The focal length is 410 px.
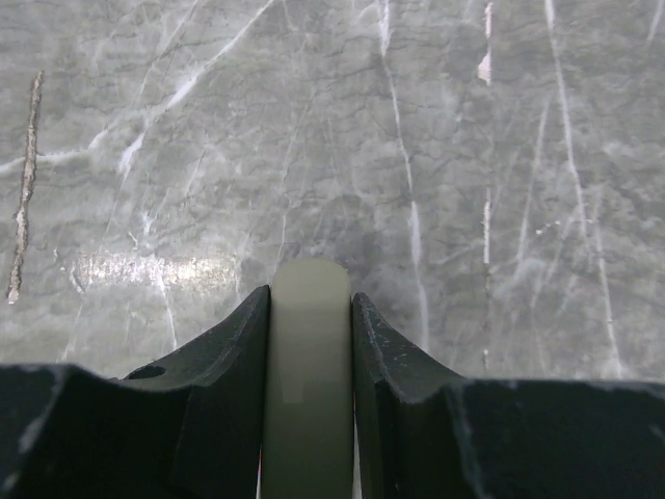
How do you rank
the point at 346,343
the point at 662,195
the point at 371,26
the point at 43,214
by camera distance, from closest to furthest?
the point at 346,343 < the point at 43,214 < the point at 371,26 < the point at 662,195

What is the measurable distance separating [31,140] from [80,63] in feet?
0.139

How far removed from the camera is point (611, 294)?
0.738ft

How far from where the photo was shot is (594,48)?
23.2cm

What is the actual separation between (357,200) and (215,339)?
125 millimetres

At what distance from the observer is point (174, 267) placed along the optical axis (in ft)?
0.622

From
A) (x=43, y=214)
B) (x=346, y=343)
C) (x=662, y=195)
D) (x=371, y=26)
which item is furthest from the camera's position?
(x=662, y=195)

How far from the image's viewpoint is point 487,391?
3.3 cm

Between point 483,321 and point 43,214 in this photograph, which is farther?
point 483,321

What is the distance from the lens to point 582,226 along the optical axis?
225mm

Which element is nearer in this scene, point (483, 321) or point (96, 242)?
point (96, 242)

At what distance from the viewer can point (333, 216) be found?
0.203 metres

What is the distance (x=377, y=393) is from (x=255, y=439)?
5.6 cm

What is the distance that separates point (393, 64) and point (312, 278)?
5.38 inches

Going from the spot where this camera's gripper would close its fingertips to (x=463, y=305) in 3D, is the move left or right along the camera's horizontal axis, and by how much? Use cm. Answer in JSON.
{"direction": "right", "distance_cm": 7.5}

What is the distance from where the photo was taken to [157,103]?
193 mm

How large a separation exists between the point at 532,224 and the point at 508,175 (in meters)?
0.030

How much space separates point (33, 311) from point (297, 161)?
5.43 inches

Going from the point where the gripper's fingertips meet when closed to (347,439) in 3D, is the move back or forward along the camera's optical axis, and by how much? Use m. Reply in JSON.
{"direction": "back", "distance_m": 0.035}

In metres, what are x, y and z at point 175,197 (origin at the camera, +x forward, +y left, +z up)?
(0.192, 0.074, 0.026)

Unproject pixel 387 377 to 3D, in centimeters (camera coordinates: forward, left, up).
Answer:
(7.4, -1.0, -2.3)

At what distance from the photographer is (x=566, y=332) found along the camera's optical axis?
0.219m

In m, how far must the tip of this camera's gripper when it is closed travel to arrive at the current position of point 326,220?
0.063

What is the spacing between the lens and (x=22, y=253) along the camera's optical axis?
0.590 ft

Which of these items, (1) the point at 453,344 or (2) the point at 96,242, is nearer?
(2) the point at 96,242

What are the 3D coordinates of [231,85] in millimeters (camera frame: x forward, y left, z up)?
(199, 49, 82)

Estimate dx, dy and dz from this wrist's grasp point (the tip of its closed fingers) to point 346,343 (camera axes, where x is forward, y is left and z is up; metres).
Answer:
(-0.022, -0.011, -0.011)
